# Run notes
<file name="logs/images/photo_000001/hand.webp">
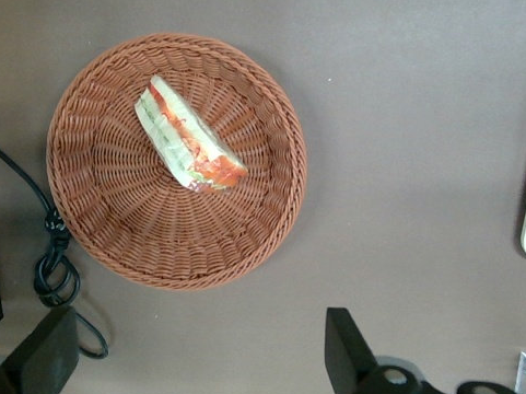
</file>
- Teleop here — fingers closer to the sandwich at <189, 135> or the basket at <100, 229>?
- the sandwich
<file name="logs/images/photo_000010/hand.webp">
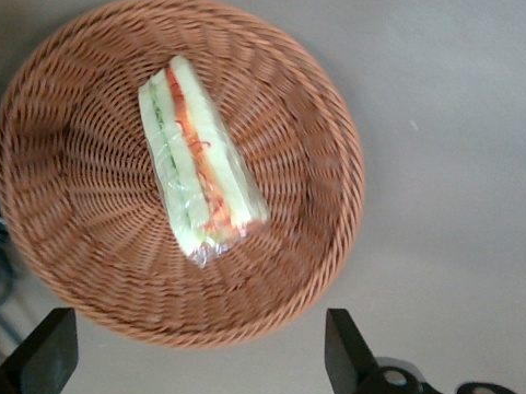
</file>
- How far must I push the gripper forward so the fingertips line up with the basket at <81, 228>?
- about 231 mm
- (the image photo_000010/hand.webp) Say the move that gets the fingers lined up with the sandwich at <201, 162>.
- 9 mm left, 44 mm up
